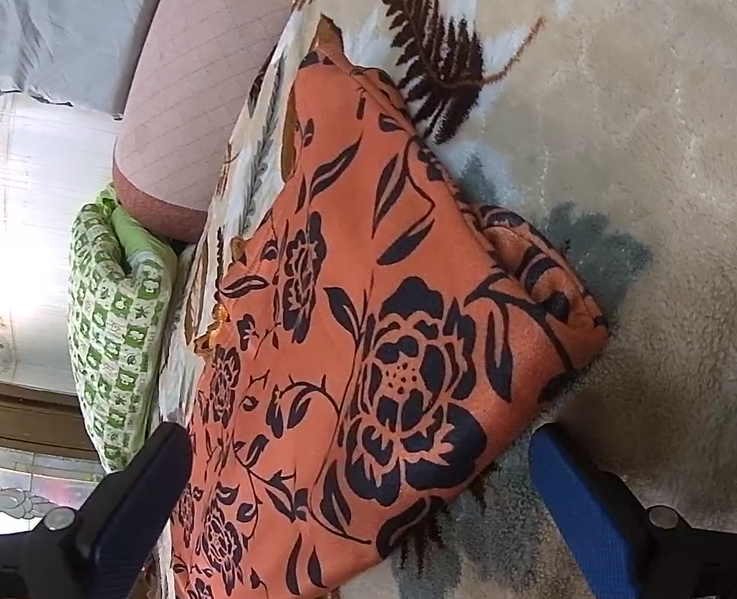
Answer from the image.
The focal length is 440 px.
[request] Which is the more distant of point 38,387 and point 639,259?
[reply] point 38,387
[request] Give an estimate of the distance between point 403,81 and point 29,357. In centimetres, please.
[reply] 155.2
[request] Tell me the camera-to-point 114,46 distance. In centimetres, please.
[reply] 58.4
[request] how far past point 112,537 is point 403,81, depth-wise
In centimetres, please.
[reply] 15.3
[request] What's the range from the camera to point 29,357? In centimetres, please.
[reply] 117.6
